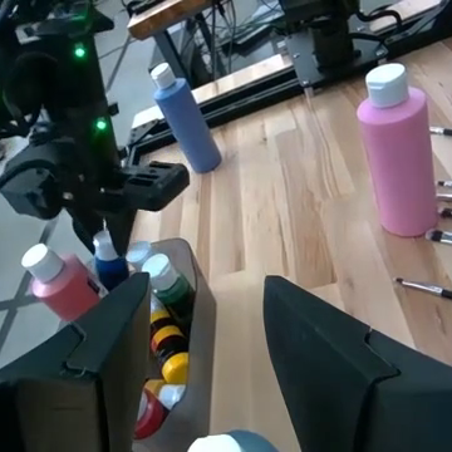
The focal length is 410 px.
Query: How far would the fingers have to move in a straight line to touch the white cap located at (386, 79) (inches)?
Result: About 10.9 inches straight-line.
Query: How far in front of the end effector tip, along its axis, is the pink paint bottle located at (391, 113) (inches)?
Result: 8.9 inches ahead.
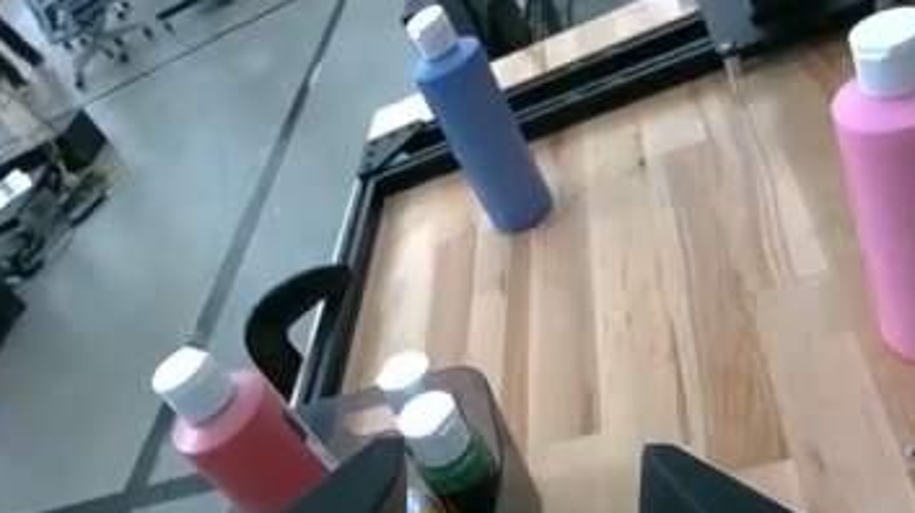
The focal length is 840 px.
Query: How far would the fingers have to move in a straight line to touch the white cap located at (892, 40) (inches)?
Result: About 10.8 inches straight-line.
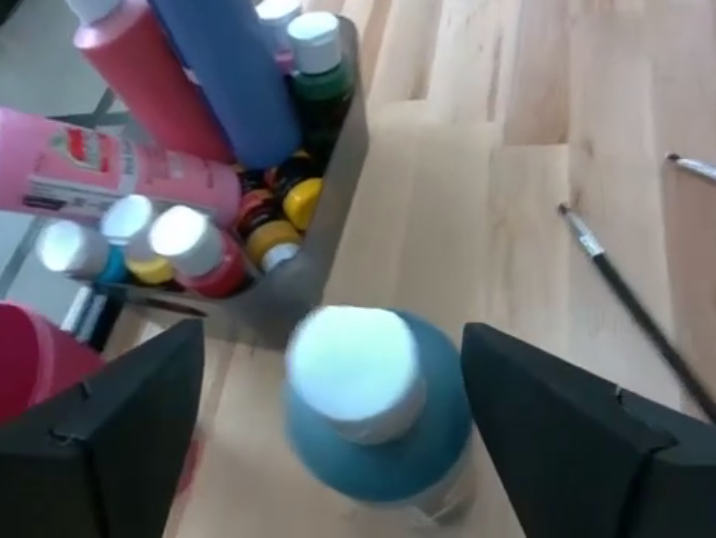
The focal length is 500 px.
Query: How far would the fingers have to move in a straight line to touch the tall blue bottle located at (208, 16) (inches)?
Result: About 7.6 inches straight-line.
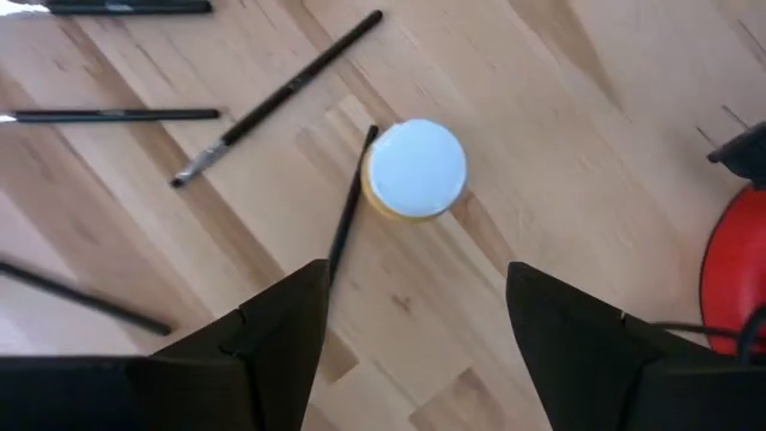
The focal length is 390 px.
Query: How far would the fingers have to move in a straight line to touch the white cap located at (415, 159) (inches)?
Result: About 1.4 inches straight-line.
